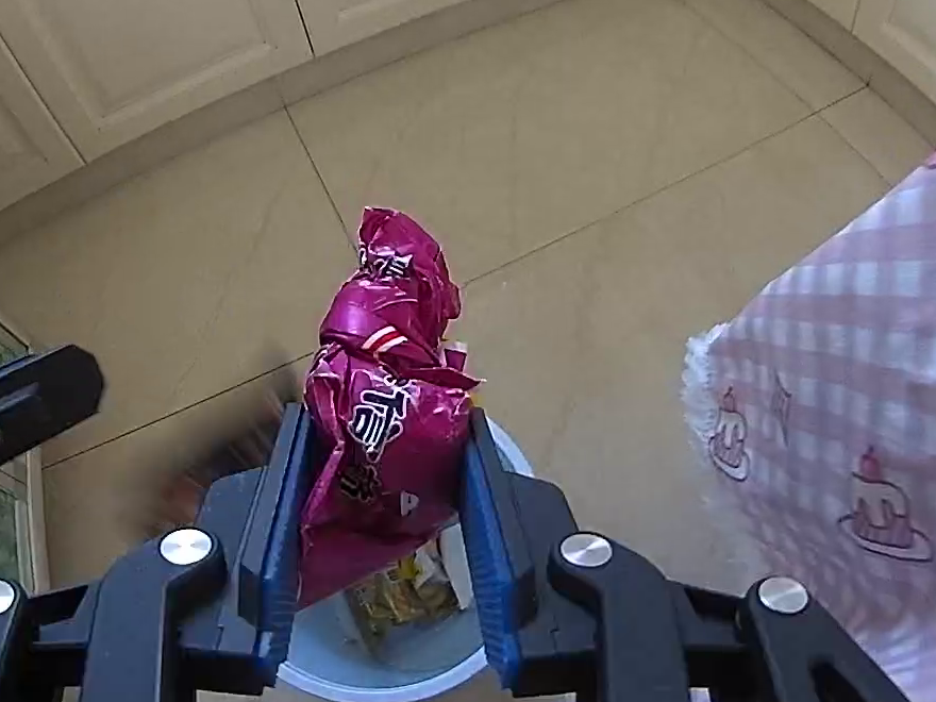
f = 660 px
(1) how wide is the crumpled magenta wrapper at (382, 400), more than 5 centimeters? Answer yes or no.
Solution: no
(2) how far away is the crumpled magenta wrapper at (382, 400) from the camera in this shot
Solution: 109 millimeters
